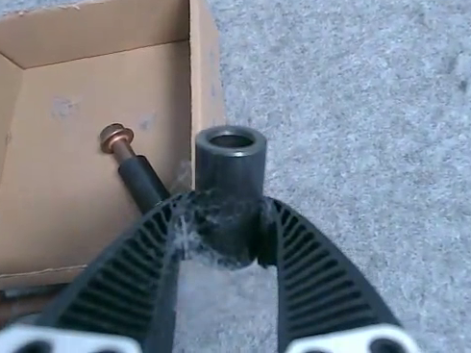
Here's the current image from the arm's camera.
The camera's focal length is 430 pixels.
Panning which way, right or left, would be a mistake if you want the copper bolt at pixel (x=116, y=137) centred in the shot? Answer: Right
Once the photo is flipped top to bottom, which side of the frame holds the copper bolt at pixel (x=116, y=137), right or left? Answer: Left
